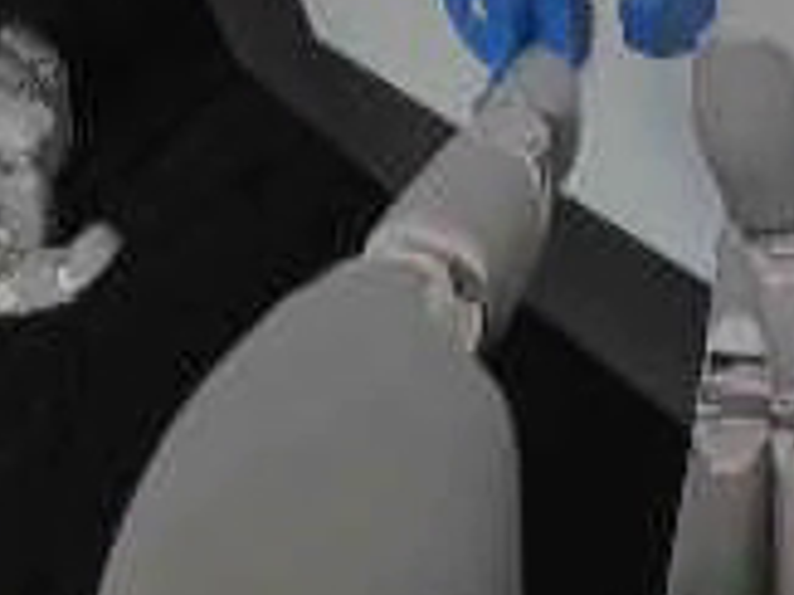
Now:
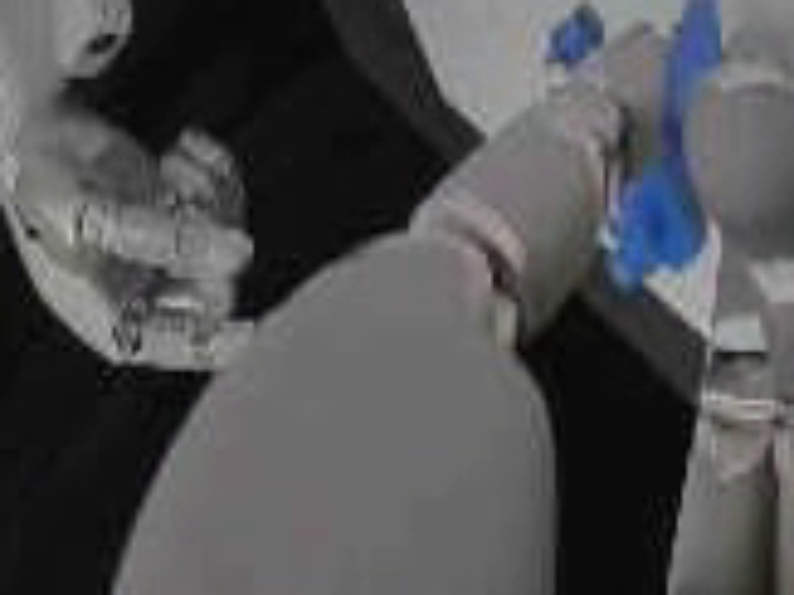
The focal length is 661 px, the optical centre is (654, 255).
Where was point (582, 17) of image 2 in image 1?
out of view
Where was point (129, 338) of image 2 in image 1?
out of view
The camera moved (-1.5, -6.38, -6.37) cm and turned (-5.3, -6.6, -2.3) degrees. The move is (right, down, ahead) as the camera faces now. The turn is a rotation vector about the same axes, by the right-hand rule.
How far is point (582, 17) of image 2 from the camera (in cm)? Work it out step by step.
Same point in image 1: out of view, so can't triangulate
Estimated depth: about 21.4 cm
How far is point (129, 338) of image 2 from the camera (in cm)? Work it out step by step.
Same point in image 1: out of view, so can't triangulate
Estimated depth: about 27.1 cm
